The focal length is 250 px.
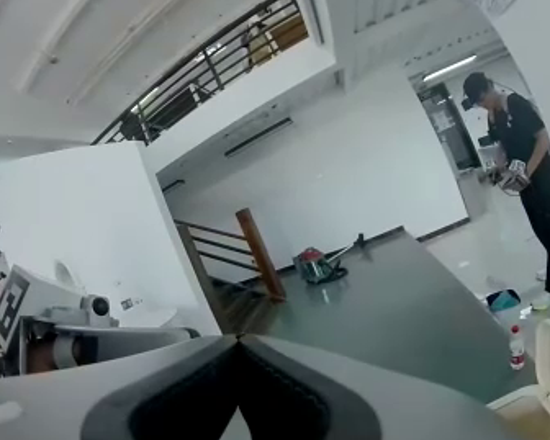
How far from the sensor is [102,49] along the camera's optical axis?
423.1 centimetres

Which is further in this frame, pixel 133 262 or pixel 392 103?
pixel 392 103

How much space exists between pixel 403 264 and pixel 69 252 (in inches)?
142.66

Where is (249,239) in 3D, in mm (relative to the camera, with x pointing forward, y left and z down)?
(3168, 324, 254)

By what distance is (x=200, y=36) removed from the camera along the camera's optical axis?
541.8 cm

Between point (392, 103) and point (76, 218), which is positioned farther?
point (392, 103)

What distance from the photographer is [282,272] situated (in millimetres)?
4443

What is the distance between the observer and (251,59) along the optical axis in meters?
3.021

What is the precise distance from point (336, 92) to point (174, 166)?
2852 millimetres

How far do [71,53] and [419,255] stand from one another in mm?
7499

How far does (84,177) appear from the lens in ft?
6.028

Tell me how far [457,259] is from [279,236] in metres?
2.717

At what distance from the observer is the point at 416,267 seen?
2.424m

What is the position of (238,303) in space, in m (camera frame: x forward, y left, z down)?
(2.927, 0.439, 1.030)

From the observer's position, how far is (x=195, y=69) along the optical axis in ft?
10.431

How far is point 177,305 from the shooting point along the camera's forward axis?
5.628 feet

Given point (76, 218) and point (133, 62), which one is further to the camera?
point (133, 62)

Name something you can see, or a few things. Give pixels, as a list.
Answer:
- bin (544, 401)
